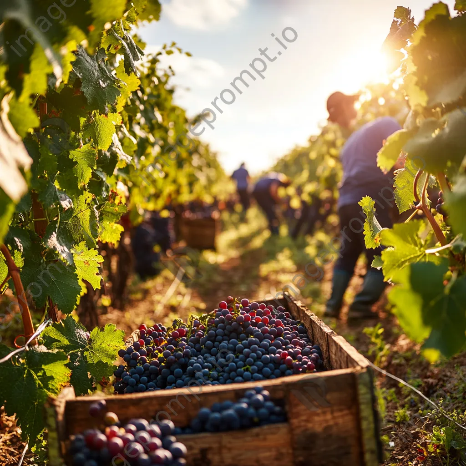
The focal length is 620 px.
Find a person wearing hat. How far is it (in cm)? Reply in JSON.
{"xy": [351, 210], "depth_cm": 414.1}
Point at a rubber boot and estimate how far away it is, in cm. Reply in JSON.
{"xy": [368, 296], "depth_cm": 415.3}
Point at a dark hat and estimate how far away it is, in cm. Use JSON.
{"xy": [339, 102], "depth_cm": 423.3}
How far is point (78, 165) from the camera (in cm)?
257.0
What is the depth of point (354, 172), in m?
4.017
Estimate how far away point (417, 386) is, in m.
3.235
